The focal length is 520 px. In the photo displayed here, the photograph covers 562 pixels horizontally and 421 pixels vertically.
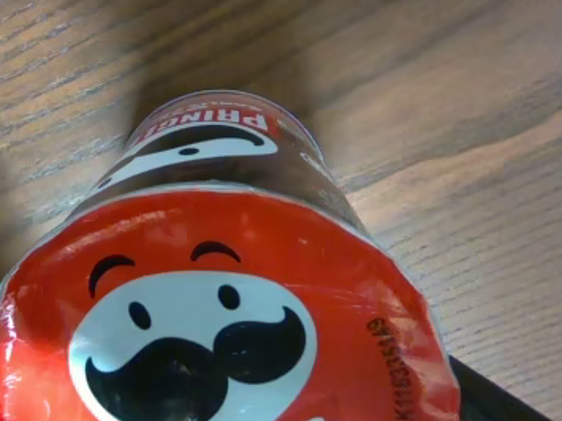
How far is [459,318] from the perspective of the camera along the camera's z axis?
19.1 cm

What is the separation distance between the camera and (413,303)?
0.07m

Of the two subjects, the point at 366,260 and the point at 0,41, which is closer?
the point at 366,260

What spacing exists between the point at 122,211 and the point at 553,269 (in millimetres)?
165

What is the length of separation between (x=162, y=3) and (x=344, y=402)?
0.12m

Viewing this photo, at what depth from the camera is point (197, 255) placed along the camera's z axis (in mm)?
64

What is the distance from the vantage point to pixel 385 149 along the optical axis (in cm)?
16.7

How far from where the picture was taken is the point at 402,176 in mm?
171

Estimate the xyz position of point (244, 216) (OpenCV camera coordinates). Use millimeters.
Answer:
(-5, 1, 65)

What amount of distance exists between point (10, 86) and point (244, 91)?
2.90 inches

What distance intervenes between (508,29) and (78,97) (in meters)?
0.13

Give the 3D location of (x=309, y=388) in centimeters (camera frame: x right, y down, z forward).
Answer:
(0.3, 2.2, 6.6)

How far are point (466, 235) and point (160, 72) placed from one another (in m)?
0.11

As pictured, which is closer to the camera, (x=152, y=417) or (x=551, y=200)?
(x=152, y=417)

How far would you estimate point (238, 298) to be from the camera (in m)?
0.07

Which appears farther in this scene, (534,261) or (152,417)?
(534,261)

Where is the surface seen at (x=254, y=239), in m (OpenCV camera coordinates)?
(-0.004, 0.004, 0.065)

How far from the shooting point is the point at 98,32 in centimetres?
14.6

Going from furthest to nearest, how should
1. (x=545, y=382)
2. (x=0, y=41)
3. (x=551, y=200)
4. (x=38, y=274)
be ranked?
(x=545, y=382) > (x=551, y=200) > (x=0, y=41) > (x=38, y=274)

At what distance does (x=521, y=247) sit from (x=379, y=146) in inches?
2.35

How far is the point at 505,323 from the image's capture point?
0.19 m

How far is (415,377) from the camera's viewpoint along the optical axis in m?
0.07

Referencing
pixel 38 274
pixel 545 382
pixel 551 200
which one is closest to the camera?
pixel 38 274
